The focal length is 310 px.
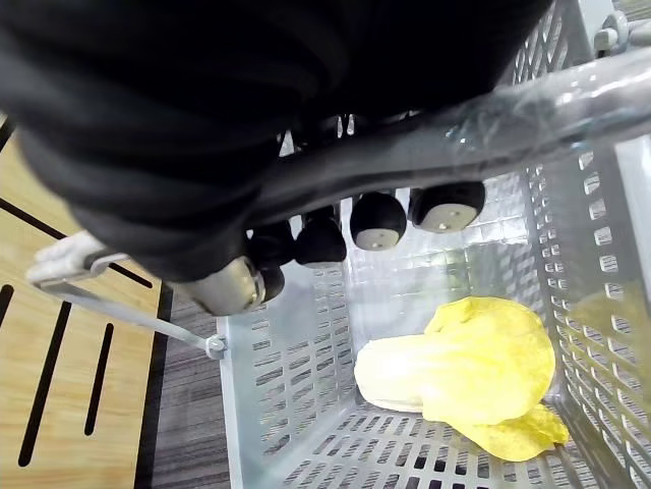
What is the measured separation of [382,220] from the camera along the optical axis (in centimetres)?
10.1

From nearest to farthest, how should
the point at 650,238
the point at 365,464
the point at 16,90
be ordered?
the point at 16,90, the point at 650,238, the point at 365,464

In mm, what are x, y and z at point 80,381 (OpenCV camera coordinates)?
(-523, 276, 676)

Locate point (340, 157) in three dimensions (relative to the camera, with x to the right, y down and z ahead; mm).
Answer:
(5, -22, 70)

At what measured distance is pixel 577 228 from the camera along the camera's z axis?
6.65 inches

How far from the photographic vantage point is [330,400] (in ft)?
1.031

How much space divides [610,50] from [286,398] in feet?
0.930

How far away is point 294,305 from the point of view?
287 millimetres

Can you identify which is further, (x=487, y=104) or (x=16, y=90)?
(x=487, y=104)

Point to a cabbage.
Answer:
(458, 358)

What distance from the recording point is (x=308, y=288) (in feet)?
1.009

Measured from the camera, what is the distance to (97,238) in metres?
0.061

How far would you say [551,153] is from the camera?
6.1 cm

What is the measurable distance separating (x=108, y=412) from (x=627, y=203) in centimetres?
94.1

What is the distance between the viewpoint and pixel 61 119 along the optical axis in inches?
1.61

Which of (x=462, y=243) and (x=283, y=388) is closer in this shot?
(x=283, y=388)

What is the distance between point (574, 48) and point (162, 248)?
182 mm

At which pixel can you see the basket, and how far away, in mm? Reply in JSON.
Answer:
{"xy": [275, 406], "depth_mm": 249}

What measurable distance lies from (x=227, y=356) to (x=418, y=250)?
0.795 feet
